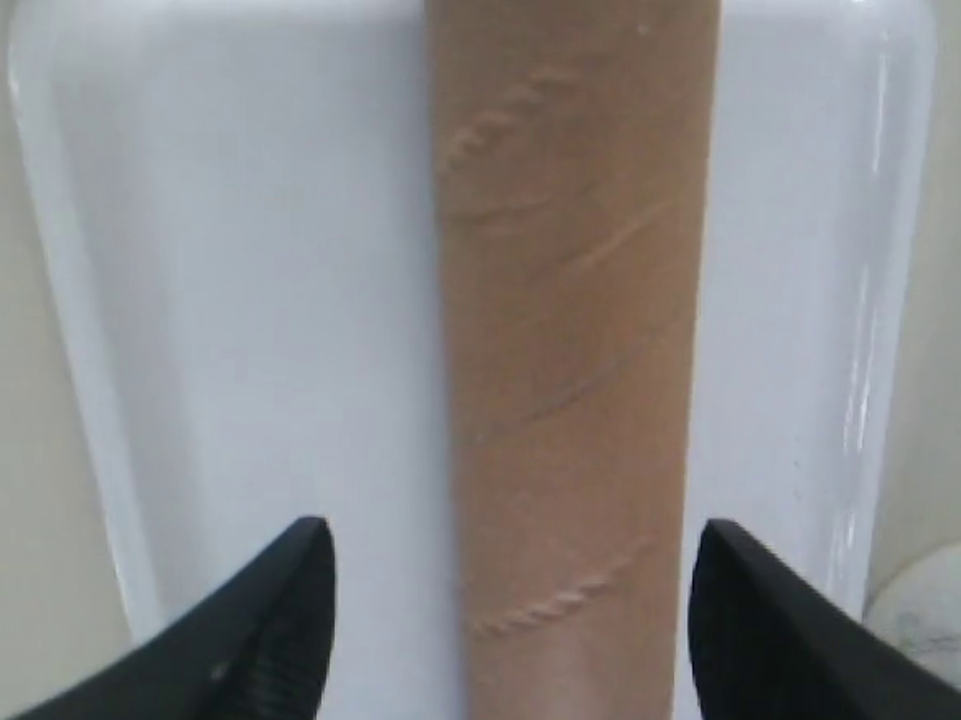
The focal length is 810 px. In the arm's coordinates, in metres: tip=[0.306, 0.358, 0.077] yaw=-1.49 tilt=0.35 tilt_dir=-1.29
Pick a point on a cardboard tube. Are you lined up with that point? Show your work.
Cardboard tube: at (572, 102)
Where the gripper would land: (408, 404)
Error right in the image ~ 0.019 m
Error up in the image ~ 0.068 m
Image right, in the arm's axes = (cos(yaw), sin(yaw)) = (cos(-1.49), sin(-1.49)) = (0.081, -0.997)
Image up, in the arm's axes = (-sin(yaw), cos(yaw)) = (0.997, 0.081)
Move = error right * image right + error up * image up = 0.019 * (0.081, -0.997) + 0.068 * (0.997, 0.081) = (0.069, -0.013) m
Target = tip + move = (0.306, 0.358) + (0.069, -0.013) = (0.375, 0.345) m
Length of the move = sqrt(0.069**2 + (-0.013)**2) = 0.070 m
Lined up (within 0.02 m)? 0.070 >= 0.02, so no
